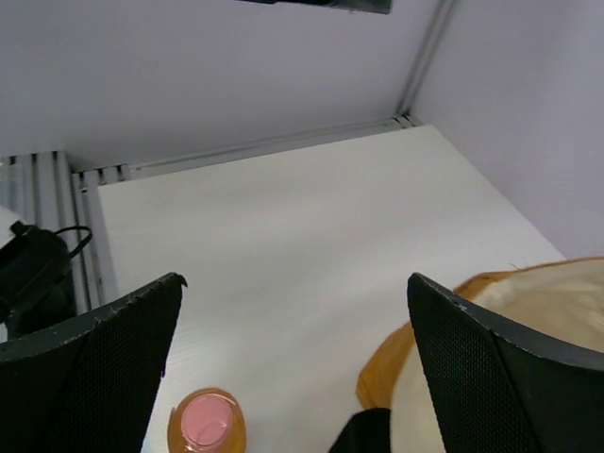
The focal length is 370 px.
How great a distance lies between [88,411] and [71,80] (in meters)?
0.608

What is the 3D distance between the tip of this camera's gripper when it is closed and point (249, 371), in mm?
338

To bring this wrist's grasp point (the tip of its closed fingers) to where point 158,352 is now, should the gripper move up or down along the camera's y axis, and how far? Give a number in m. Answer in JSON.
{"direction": "down", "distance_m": 0.022}

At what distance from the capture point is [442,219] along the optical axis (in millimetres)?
658

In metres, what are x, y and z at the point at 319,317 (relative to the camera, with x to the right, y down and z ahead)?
(0.024, 0.119, 0.503)

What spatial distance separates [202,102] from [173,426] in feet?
1.860

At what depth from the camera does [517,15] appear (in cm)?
61.2

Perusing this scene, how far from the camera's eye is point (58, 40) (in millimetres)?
501

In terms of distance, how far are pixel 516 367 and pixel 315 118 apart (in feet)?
2.576

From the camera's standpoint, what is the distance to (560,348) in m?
0.079

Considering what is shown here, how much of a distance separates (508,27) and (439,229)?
36.9 centimetres

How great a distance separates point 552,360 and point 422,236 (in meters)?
0.576

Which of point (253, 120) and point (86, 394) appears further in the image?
point (253, 120)

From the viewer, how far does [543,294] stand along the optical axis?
0.285 m

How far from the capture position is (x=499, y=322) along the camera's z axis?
97 mm

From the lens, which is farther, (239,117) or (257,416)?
(239,117)

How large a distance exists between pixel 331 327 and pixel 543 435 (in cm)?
43.9

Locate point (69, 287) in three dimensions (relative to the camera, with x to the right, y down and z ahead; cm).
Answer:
(-29.7, 7.4, 46.7)

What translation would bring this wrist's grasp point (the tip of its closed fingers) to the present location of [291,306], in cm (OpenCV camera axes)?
(-1.1, 8.5, 35.8)

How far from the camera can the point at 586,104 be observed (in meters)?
0.555

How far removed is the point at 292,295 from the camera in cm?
51.8

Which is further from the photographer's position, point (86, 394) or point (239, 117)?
point (239, 117)

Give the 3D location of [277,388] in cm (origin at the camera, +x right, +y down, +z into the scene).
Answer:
(-2.8, 18.8, 43.7)

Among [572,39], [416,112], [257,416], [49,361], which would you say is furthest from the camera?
[416,112]

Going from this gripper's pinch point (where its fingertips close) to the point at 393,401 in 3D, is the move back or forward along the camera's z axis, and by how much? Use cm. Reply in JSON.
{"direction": "forward", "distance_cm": 6.4}

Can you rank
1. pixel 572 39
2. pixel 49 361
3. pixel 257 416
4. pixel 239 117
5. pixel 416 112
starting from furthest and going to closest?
pixel 416 112 → pixel 239 117 → pixel 572 39 → pixel 257 416 → pixel 49 361

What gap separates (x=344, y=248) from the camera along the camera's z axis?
0.584 metres
